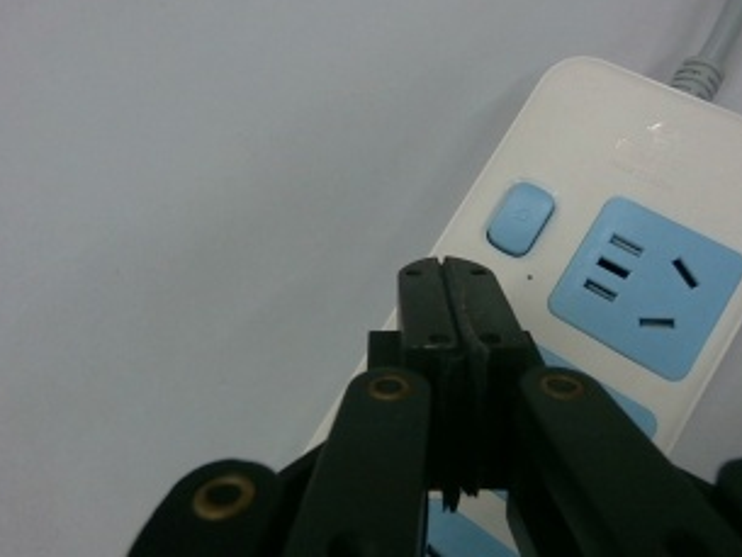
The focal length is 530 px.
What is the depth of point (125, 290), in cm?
18.9
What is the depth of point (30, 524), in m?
0.173
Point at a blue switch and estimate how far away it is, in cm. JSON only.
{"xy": [519, 222], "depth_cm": 13.3}
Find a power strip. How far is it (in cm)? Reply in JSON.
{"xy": [628, 210], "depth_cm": 13.0}
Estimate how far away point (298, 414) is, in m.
0.165
